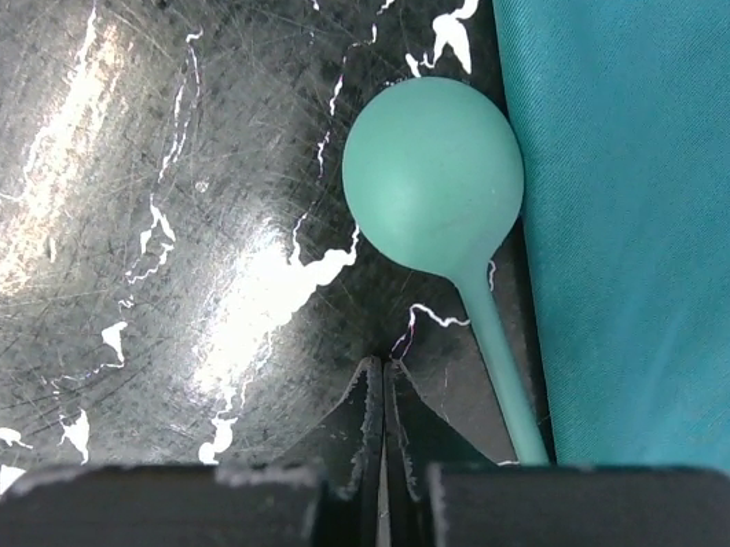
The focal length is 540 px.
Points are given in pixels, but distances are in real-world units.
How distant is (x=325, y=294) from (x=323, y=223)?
1.9 centimetres

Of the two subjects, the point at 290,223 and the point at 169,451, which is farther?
the point at 169,451

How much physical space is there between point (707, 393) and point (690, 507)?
148 mm

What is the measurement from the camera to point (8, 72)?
0.126 meters

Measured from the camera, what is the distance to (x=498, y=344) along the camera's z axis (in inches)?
5.40

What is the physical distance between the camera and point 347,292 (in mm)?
143

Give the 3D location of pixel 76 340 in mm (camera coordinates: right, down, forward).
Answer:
(-78, 18, 147)

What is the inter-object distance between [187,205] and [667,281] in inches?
4.99

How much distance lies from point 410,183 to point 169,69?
61mm

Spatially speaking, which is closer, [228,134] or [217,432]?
[228,134]

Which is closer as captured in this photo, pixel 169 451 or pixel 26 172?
pixel 26 172

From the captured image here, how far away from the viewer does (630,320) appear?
0.473 ft

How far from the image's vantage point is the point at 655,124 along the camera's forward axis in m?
0.128

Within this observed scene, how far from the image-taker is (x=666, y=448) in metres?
0.158

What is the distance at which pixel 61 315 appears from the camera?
0.145m

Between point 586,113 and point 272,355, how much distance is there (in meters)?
0.101

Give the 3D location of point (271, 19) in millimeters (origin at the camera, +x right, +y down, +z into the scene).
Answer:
(-21, -56, 123)

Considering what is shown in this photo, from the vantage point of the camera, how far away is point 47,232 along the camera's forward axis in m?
0.138

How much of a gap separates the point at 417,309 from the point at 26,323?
0.341 ft

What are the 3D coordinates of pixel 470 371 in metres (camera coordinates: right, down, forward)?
(0.030, 0.028, 0.151)

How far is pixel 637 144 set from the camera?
12.9 cm
